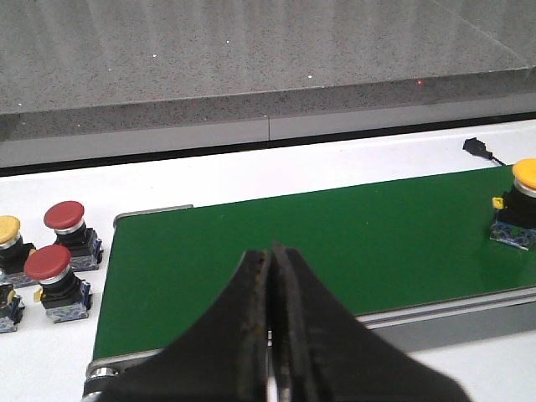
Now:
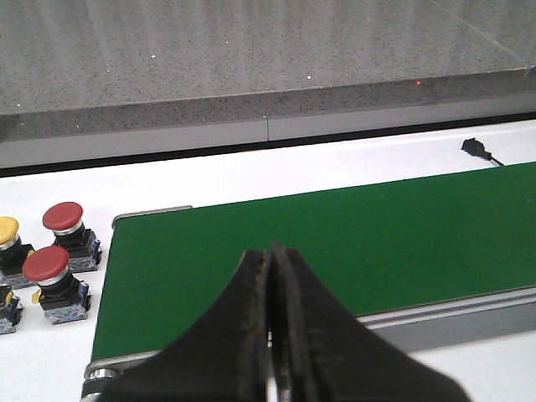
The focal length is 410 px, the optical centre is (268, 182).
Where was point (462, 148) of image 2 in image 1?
[463, 148]
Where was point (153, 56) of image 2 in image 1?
[154, 55]
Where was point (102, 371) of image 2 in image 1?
[104, 370]
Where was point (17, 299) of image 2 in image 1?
[18, 298]
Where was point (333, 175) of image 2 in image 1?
[334, 174]
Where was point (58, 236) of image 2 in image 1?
[59, 235]
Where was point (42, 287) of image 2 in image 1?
[43, 286]
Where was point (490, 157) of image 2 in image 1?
[491, 157]
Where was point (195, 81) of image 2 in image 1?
[196, 81]
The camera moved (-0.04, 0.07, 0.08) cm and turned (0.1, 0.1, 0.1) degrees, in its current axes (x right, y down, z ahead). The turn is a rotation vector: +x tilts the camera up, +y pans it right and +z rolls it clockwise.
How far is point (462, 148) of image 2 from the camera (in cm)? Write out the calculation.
Match in image 1: (463, 148)
Lens distortion: small
Corrected for the turn = (463, 148) rotated by (-0.1, -0.1, -0.1) degrees = (462, 148)
Shift in x = 462 - 462 = 0 px, too small to triangulate
Estimated depth ≈ 59.7 cm
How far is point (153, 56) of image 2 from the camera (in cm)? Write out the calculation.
Match in image 1: (154, 55)
Lens distortion: small
Corrected for the turn = (154, 55) rotated by (-0.1, -0.1, -0.1) degrees = (153, 56)
Shift in x = 153 - 153 = 0 px, too small to triangulate
Estimated depth ≈ 65.3 cm
